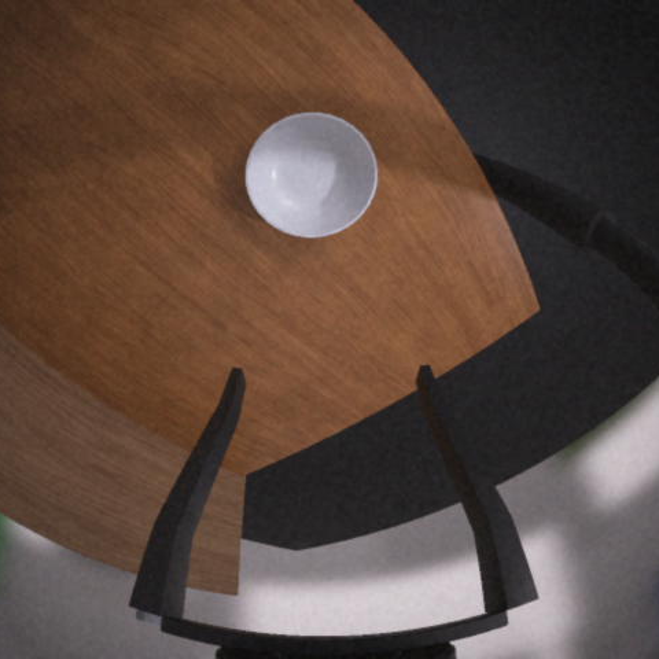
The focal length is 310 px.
The bowl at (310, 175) — left of the gripper or not? Write 1 for yes and 0 for no. Answer: 1
If the gripper were to line up with the spot at (236, 28), would it shift left or right? Answer: Looks like left.
Quick check: fingertips to the spot at (236, 28), along the approach axis, how far in cm? Roughly is fine. Answer: Estimated 28 cm.
so is the spot at (229, 201) left of the tool tip or what
Write 1 for yes and 0 for no. Answer: 1
From the fingertips, how far forward (along the gripper axis) is the bowl in cm? Roughly is fine. Answer: 27 cm along the approach axis.
